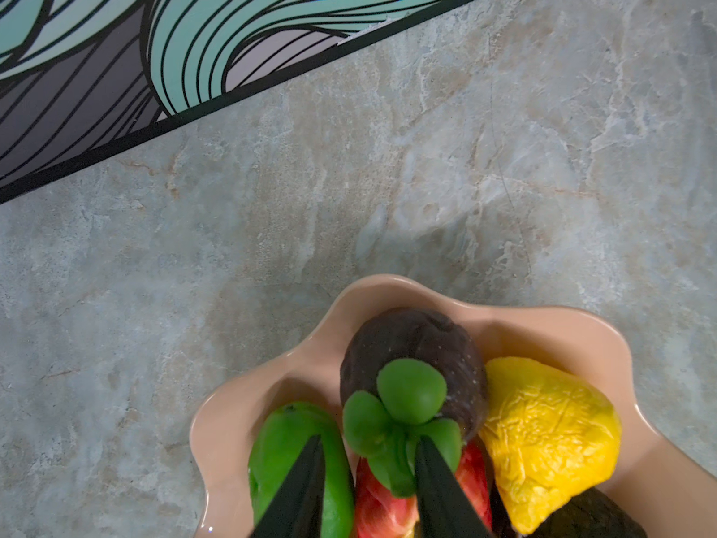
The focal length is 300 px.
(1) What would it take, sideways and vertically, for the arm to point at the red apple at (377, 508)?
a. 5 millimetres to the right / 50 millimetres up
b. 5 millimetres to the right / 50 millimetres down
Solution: b
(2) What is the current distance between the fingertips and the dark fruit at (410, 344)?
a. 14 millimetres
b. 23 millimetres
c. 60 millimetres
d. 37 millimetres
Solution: d
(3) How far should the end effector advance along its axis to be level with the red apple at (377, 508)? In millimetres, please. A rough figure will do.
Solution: 11 millimetres
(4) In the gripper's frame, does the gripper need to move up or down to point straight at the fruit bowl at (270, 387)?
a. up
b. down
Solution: b
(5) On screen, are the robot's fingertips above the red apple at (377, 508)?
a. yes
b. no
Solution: a
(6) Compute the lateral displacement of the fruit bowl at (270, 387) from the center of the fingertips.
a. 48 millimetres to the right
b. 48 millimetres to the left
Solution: b
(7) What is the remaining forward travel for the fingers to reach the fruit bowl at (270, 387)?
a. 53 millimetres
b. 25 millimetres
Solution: a
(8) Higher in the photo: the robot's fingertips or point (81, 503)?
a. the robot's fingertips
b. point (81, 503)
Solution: a
